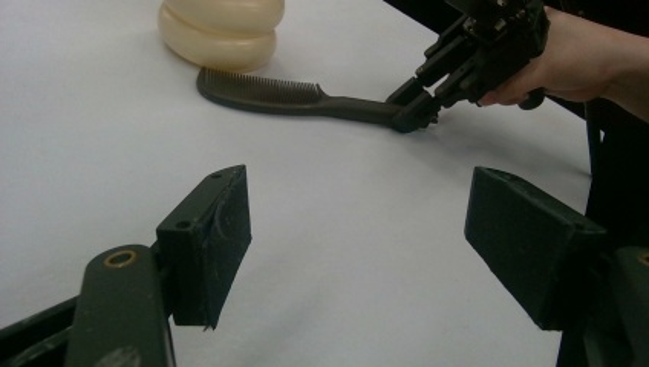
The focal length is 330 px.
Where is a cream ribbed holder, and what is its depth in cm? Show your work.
Position in the image: (218, 32)
Opposite edges: (163, 35), (274, 35)
Apparent span = 274 - 163 = 111 px
Physical span ≈ 9.3 cm
Distance from the camera = focal length × physical span / apparent span = 330 × 9.3 / 111 = 27.6 cm
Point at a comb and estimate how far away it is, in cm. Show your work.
Position in the image: (244, 92)
Opposite edges: (197, 85), (394, 113)
Apparent span = √((394 - 197)² + (113 - 85)²) = 199 px
Physical span ≈ 17.0 cm
Distance from the camera = focal length × physical span / apparent span = 330 × 17.0 / 199 = 28.2 cm
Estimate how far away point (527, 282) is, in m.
0.082
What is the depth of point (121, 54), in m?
0.265
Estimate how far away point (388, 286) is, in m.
0.194
